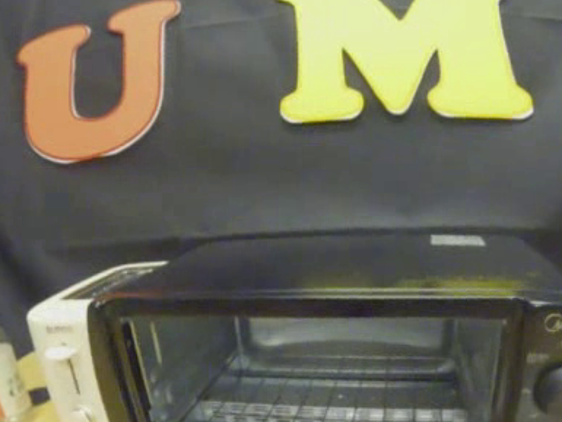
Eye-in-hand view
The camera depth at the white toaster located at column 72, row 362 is 15 inches.
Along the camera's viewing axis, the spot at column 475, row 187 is 24 inches out.
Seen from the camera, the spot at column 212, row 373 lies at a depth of 17 inches.
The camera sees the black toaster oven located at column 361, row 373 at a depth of 18 inches.
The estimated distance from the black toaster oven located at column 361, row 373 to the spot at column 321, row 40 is 21 inches.
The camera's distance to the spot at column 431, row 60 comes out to 24 inches.
